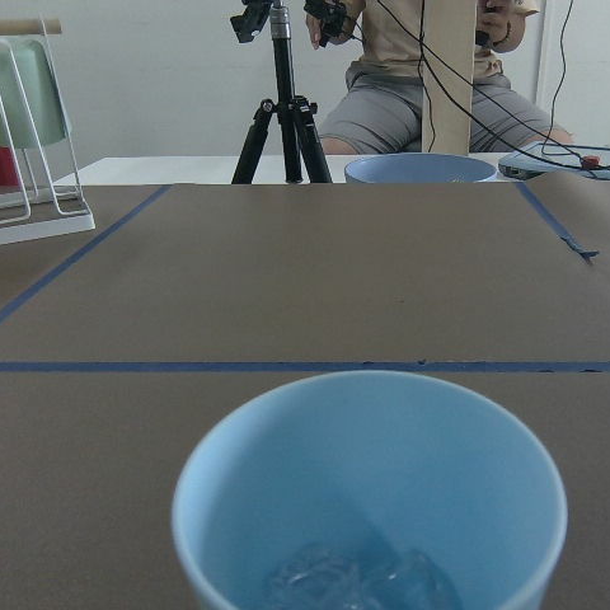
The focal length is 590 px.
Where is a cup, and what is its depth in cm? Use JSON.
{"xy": [372, 501], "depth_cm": 19.6}
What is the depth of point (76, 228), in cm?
53.1
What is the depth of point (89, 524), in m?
0.222
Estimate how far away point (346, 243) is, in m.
0.496
